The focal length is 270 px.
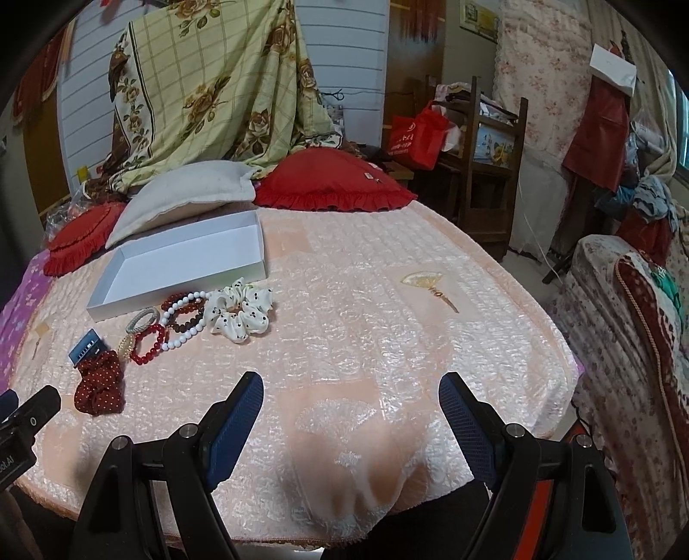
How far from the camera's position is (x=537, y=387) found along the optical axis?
0.817 feet

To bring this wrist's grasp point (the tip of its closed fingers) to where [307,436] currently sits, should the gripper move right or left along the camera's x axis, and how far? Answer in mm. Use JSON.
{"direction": "left", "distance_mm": 37}

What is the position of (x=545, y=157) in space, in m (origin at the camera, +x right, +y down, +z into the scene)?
(1.067, -0.799, 0.959)

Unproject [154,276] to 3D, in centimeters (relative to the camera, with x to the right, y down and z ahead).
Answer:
(-35.0, -5.4, 39.1)

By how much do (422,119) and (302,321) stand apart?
1173mm

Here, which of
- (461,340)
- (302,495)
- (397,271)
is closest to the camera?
(302,495)

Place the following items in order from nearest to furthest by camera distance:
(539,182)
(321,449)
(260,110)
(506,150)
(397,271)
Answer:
(321,449)
(397,271)
(260,110)
(506,150)
(539,182)

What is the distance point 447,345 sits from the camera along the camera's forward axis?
0.306 m

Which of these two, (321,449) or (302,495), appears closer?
(302,495)

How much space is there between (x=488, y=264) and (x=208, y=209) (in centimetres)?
62.0

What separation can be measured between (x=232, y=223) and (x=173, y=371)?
35.1 cm

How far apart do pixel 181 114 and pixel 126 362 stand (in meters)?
1.051

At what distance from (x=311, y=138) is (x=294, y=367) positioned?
3.610 ft

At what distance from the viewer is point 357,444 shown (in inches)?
8.61

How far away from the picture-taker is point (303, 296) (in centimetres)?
36.3

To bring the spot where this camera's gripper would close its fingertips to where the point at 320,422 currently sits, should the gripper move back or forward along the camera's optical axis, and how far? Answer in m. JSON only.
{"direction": "forward", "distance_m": 0.105}

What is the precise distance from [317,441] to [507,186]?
1.425m

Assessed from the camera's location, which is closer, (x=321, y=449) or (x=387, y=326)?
(x=321, y=449)

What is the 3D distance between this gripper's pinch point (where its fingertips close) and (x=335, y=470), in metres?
0.128

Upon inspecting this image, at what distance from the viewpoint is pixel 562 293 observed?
0.707 m

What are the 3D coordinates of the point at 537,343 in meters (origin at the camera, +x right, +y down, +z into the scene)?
(0.266, 0.053, 0.299)

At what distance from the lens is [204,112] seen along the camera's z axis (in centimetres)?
75.6

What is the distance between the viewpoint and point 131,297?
1.011 feet

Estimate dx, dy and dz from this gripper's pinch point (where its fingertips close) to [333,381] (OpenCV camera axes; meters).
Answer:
(-0.015, 0.042, 0.139)

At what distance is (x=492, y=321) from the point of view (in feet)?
1.106

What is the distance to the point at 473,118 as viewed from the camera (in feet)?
2.640

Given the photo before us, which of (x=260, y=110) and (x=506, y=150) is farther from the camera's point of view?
(x=506, y=150)
